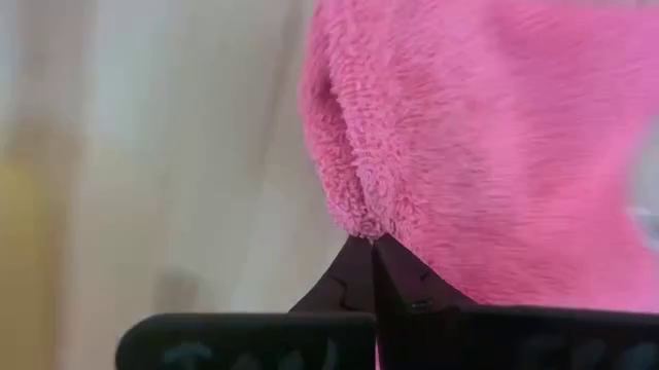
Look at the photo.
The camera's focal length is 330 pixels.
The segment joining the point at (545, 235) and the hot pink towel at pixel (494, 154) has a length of 1.7 inches.
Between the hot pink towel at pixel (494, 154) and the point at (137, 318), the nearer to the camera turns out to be the hot pink towel at pixel (494, 154).
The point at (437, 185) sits 5.3 inches from the camera.
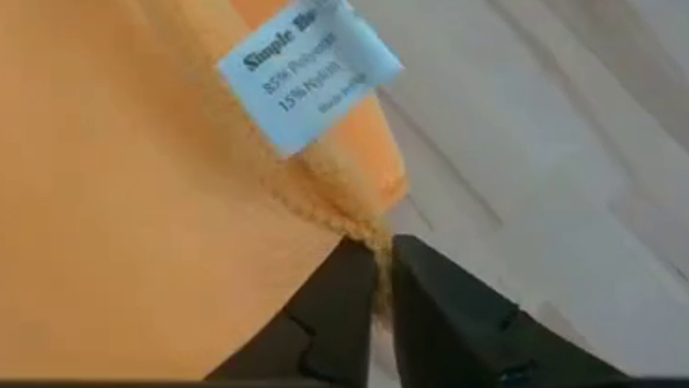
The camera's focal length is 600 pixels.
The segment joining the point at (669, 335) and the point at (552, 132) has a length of 3.4 inches.
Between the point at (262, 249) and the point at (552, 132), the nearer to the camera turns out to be the point at (262, 249).
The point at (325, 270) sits 3.5 inches from the camera.
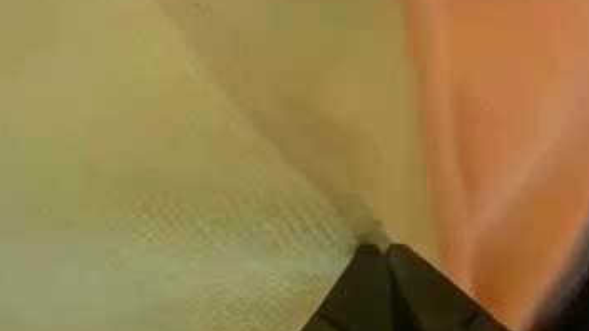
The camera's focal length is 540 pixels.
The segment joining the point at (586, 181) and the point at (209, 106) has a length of 5.1 inches.
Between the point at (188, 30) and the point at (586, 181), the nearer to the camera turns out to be the point at (188, 30).
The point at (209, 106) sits 6.0 inches from the camera.
